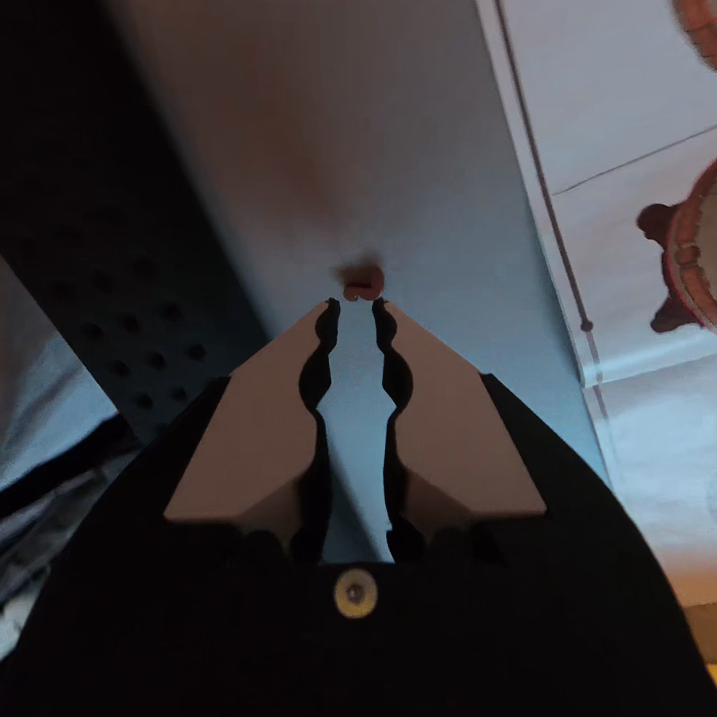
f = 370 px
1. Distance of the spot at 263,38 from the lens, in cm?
The depth is 12.6 centimeters.
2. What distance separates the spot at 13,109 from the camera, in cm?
The spot at 13,109 sits about 13.1 centimeters away.
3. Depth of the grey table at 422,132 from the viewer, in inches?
Close to 5.3 inches.
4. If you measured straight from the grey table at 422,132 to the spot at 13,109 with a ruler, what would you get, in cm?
Around 15.1 centimeters.
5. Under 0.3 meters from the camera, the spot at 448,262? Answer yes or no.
yes
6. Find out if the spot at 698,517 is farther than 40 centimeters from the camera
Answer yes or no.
no
